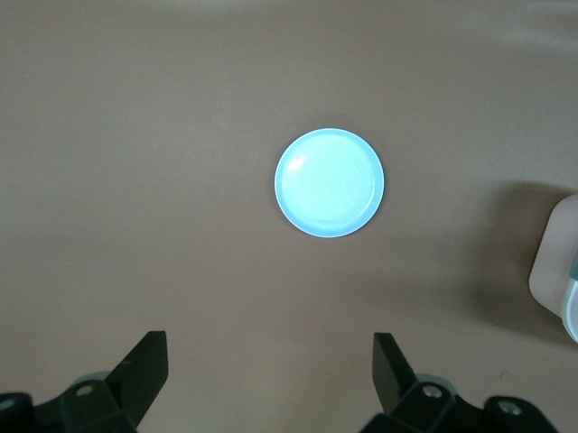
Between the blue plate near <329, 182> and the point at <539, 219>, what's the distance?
36 centimeters
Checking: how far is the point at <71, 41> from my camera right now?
64 centimeters
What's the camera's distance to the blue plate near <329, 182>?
61 centimeters
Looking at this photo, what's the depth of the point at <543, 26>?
56 centimeters
